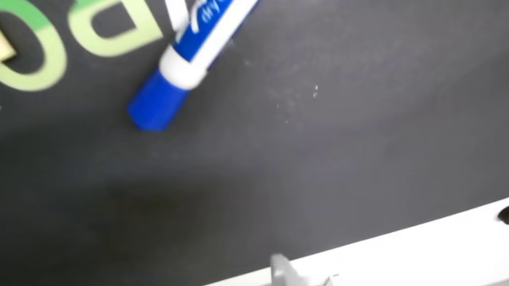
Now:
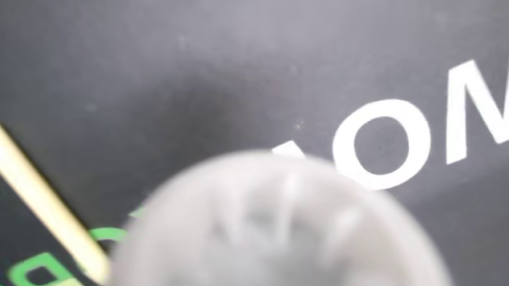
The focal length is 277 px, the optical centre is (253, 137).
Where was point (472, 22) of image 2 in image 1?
out of view
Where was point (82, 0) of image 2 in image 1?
out of view
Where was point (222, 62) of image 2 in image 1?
out of view
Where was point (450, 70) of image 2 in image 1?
out of view
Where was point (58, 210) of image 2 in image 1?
out of view
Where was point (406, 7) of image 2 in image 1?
out of view
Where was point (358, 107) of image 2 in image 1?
out of view
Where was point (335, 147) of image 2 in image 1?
out of view
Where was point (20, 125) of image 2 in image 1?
out of view
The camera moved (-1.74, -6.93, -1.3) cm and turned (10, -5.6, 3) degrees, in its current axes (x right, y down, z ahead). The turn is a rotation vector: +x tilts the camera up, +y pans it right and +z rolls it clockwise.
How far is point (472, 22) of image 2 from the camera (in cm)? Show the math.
In image 1: out of view, so can't triangulate
Estimated depth: about 9.3 cm
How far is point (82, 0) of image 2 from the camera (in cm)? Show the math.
In image 1: out of view, so can't triangulate
Estimated depth: about 8.8 cm
